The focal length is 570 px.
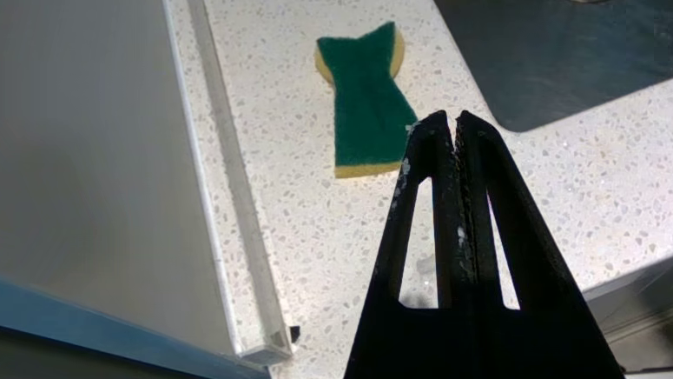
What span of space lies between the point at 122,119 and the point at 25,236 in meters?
0.095

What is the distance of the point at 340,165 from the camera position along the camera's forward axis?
0.336 meters

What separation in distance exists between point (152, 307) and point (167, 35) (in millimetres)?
194

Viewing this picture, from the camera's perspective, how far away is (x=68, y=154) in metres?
0.192

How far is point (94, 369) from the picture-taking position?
0.690 feet

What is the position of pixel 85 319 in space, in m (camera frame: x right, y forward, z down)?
(-0.072, 0.175, 0.037)

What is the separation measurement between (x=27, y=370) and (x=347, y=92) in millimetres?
222

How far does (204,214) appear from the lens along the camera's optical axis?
11.79 inches

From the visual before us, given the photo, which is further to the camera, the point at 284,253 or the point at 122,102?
the point at 284,253

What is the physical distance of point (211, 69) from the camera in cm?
36.9

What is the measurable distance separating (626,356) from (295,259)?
898 mm

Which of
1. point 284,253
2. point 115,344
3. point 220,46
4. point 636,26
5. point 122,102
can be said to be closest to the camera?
point 115,344

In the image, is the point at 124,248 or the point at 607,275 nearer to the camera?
the point at 124,248

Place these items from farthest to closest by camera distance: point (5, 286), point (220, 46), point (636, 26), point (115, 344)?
point (636, 26) > point (220, 46) > point (115, 344) > point (5, 286)

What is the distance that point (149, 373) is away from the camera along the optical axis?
0.244m

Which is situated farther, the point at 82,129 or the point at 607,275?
the point at 607,275

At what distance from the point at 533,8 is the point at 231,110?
0.425 meters

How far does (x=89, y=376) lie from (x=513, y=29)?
566 mm

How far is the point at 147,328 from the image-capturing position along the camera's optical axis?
199 mm

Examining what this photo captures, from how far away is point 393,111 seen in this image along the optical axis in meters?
0.338

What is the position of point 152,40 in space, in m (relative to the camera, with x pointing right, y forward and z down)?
(-0.099, 0.317, -0.081)

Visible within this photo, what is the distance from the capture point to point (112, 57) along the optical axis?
0.843 feet

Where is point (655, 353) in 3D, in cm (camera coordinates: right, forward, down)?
(58.1, 97.9, 30.0)
